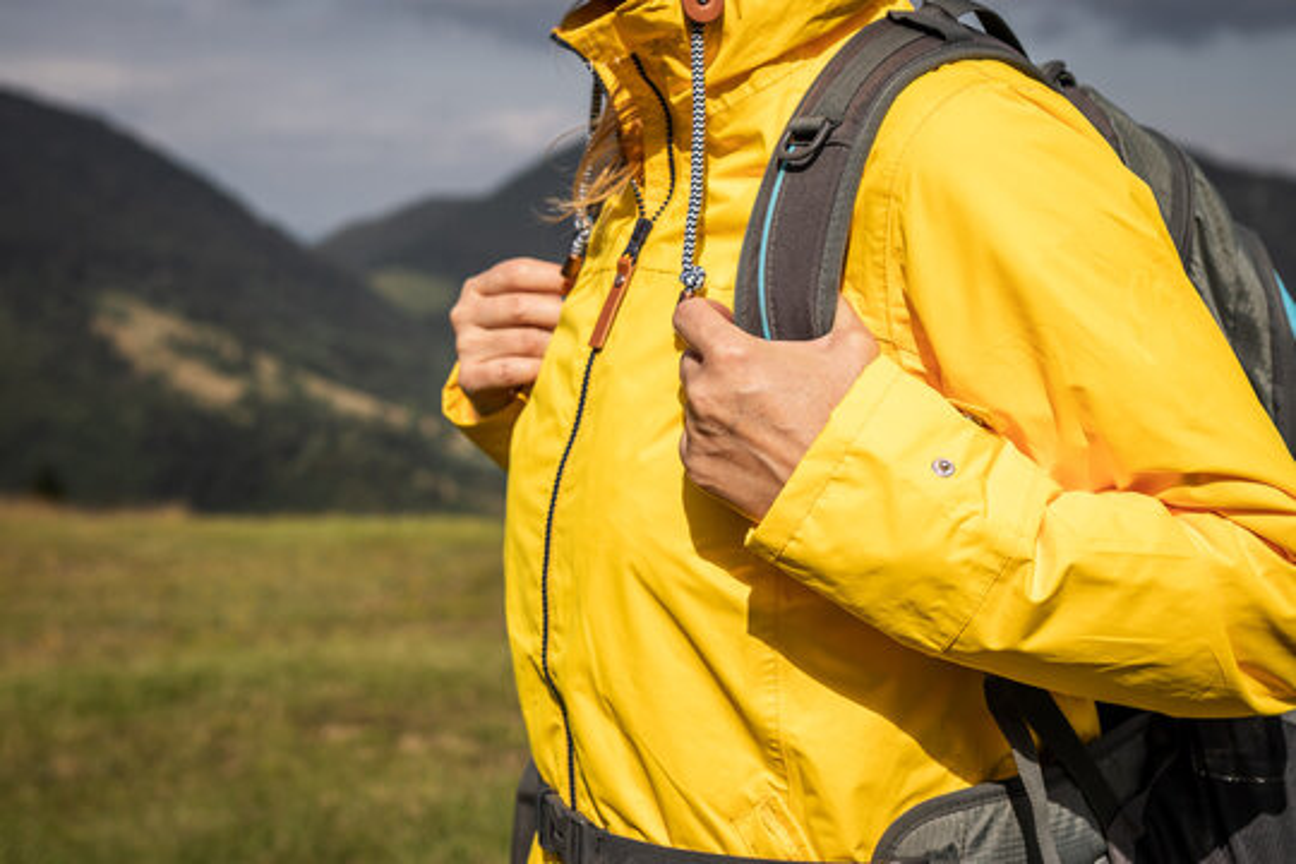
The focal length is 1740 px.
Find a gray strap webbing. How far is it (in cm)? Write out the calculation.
Position in the image: (836, 169)
Edge pixels: (745, 327), (930, 10)
Size in the image = √((930 - 745)² + (327 - 10)²) = 367 px
Actual size ≈ 19.5 cm
Distance = focal length · actual size / size in the image = 1740 · 19.5 / 367 = 92.5 cm
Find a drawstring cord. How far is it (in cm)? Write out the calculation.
Position in the image: (694, 164)
Edge pixels: (692, 296), (699, 22)
Size in the image = √((699 - 692)² + (296 - 22)²) = 274 px
Actual size ≈ 15.4 cm
Distance = focal length · actual size / size in the image = 1740 · 15.4 / 274 = 97.8 cm
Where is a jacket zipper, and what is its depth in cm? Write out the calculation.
Position in the image: (584, 397)
Edge pixels: (570, 800), (642, 66)
Size in the image = √((642 - 570)² + (800 - 66)²) = 738 px
Actual size ≈ 44.5 cm
Distance = focal length · actual size / size in the image = 1740 · 44.5 / 738 = 104.9 cm
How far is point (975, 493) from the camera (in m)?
0.889
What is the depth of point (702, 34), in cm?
97.7
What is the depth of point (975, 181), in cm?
88.6
